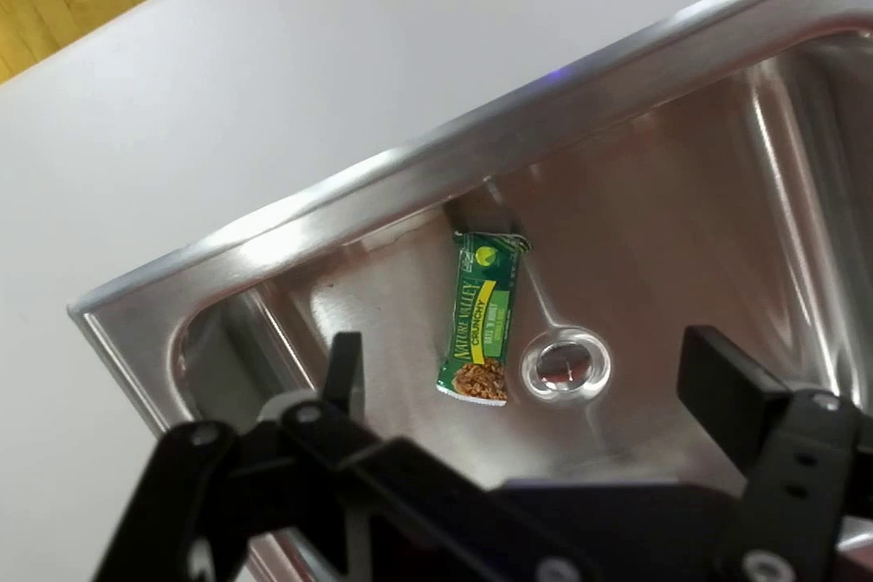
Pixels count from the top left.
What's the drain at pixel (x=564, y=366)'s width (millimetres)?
My estimate is 67 millimetres.

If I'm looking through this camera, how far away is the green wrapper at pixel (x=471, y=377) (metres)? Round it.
Approximately 0.44 metres.

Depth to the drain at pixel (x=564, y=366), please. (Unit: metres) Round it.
Somewhere near 0.45 metres.

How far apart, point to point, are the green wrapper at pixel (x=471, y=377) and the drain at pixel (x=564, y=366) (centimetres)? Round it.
It comes to 7 centimetres.

